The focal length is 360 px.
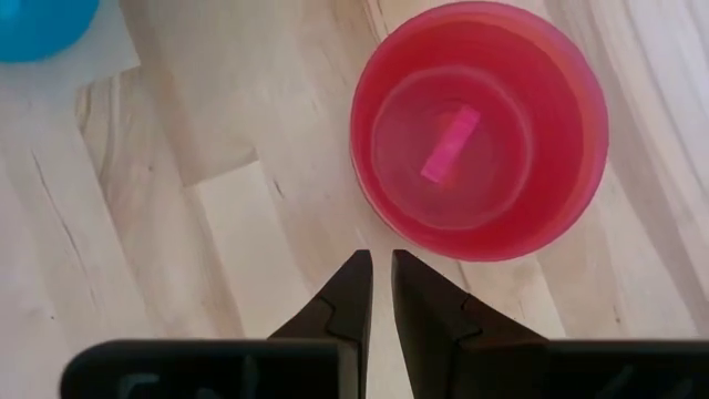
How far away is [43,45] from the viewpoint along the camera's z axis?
0.687 ft

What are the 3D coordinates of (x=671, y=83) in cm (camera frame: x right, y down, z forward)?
(20.6, -7.7, 22.9)

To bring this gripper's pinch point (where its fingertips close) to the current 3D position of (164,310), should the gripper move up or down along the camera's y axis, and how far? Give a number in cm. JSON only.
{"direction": "down", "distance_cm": 4.4}

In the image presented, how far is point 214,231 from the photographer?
0.691ft

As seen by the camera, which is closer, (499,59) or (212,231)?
(499,59)

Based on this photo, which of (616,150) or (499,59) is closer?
(499,59)

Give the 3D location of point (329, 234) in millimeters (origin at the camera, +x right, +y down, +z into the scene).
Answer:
(-14, 19, 214)

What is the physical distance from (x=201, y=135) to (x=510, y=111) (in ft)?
0.590

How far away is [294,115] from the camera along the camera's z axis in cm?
21.6

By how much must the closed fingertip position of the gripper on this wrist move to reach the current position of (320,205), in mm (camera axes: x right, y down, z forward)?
(-30, -17, 105)

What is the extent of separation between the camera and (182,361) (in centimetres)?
3.5

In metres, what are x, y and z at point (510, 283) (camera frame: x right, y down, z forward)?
(0.096, 0.049, 0.217)

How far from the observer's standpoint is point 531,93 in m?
0.191

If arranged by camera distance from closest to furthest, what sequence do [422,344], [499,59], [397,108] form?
[422,344], [499,59], [397,108]

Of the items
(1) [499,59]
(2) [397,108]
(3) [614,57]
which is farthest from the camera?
(3) [614,57]

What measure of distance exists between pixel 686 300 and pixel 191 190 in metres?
0.312

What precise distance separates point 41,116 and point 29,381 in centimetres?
15.2

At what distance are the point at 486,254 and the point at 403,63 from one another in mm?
107

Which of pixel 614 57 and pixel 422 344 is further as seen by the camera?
pixel 614 57

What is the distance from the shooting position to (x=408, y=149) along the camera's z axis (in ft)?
0.689

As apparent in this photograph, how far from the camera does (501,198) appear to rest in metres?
0.208

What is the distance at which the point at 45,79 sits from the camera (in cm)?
21.0

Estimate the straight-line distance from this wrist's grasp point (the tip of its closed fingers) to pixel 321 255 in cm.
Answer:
10.8

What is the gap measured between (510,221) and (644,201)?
0.333ft

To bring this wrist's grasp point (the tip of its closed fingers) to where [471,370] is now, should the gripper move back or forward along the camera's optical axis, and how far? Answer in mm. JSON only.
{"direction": "back", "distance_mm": 54}

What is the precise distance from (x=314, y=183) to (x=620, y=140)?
19.5cm

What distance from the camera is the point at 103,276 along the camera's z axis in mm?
206
